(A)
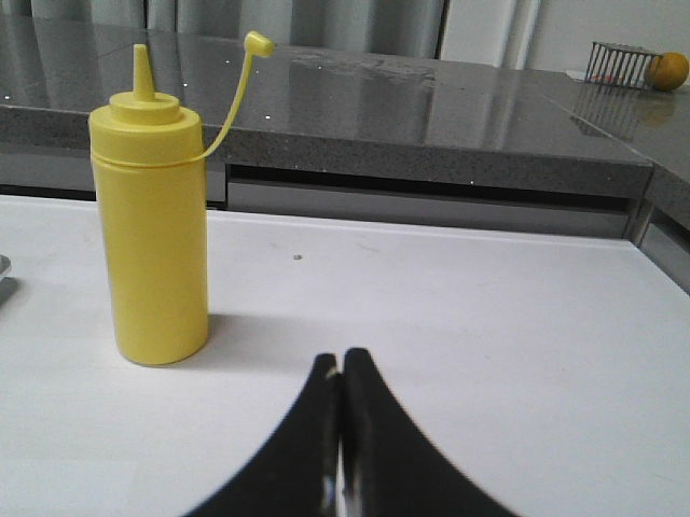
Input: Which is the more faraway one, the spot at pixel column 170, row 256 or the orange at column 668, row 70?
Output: the orange at column 668, row 70
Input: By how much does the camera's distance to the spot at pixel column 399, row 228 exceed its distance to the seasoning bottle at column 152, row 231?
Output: about 27.1 centimetres
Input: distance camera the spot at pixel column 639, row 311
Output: about 48.3 centimetres
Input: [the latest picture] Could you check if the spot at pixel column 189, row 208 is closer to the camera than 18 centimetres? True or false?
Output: false
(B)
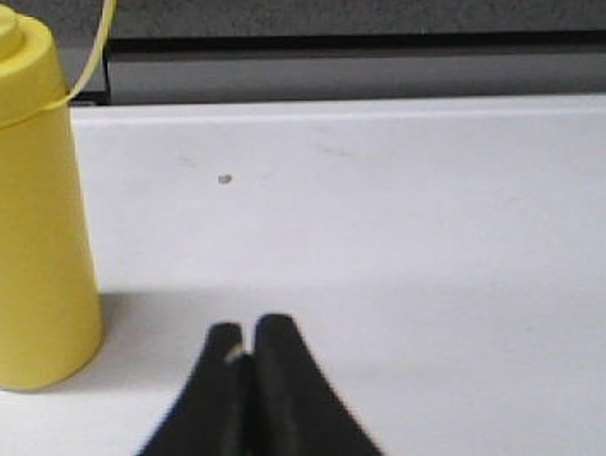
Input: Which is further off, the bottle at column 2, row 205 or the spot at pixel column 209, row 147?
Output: the spot at pixel column 209, row 147
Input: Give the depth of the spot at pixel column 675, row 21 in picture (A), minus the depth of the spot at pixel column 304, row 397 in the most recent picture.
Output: 100.3 centimetres
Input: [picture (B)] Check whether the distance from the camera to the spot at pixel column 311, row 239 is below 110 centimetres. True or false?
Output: true
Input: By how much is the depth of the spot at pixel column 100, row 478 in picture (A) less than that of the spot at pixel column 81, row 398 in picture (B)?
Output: 10.1 centimetres
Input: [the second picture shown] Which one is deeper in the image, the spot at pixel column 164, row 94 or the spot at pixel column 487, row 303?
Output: the spot at pixel column 164, row 94
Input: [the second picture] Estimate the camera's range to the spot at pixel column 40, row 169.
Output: about 32.1 centimetres
